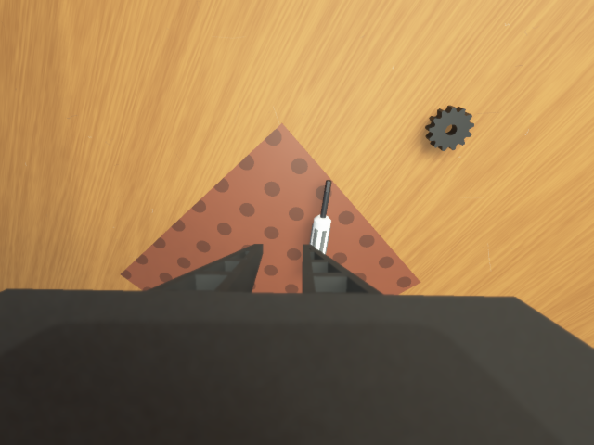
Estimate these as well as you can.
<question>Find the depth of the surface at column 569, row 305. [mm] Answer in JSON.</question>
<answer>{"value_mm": 321}</answer>
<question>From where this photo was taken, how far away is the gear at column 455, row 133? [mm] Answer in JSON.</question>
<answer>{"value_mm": 233}</answer>
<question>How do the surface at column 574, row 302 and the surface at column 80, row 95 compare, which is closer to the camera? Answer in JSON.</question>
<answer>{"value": "surface at column 80, row 95"}</answer>
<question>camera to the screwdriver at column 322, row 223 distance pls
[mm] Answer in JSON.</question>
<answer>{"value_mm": 273}</answer>
